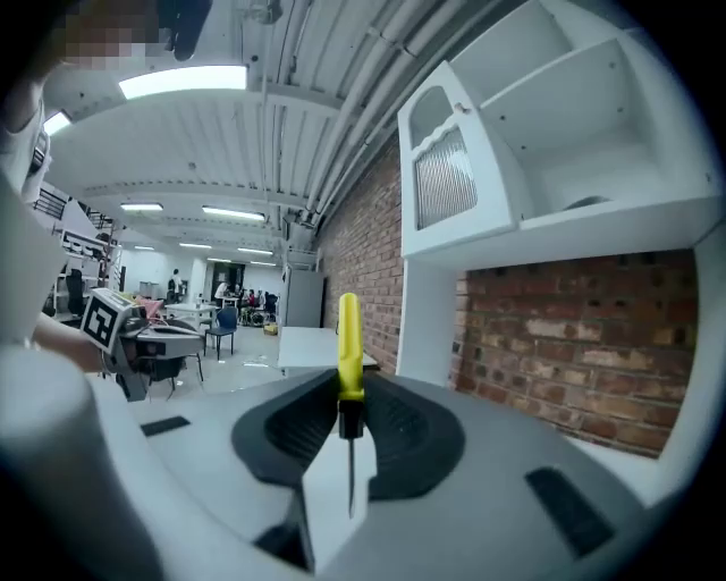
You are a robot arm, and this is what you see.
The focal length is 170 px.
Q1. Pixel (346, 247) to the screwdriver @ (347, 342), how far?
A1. About 185.1 centimeters apart.

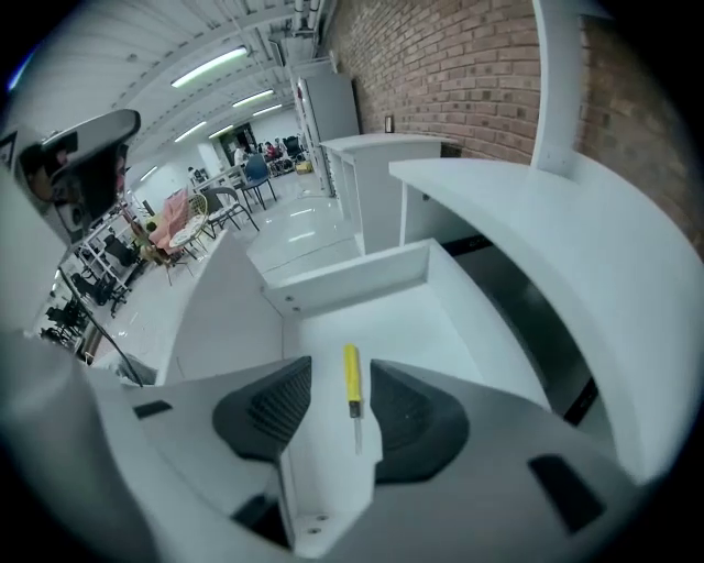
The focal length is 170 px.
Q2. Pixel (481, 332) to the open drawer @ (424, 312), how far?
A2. About 9.4 centimeters apart.

